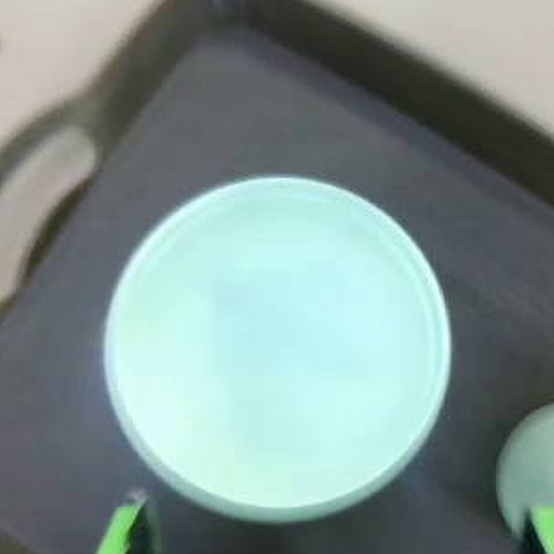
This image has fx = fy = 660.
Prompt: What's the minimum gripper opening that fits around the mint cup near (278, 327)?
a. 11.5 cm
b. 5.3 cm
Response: a

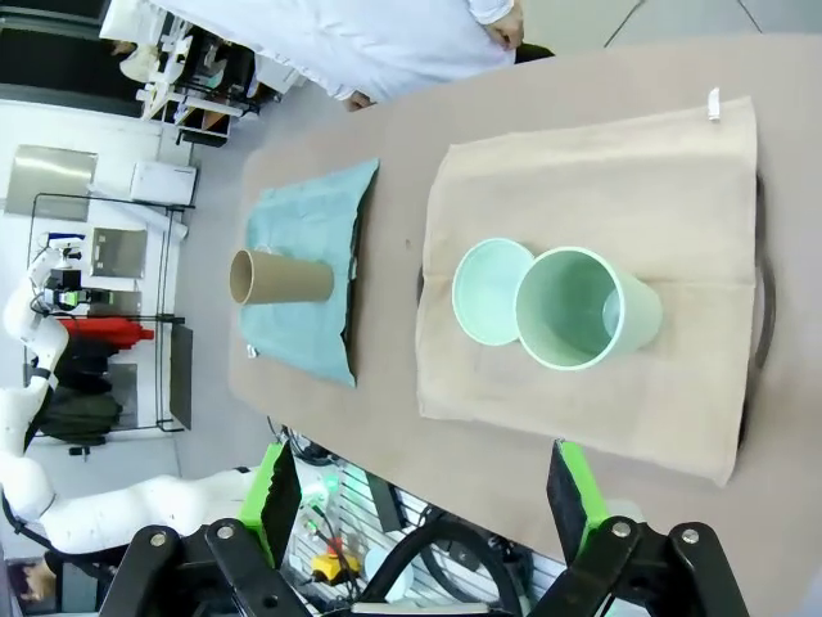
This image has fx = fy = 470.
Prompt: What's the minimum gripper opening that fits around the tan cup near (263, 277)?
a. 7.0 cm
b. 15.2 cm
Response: a

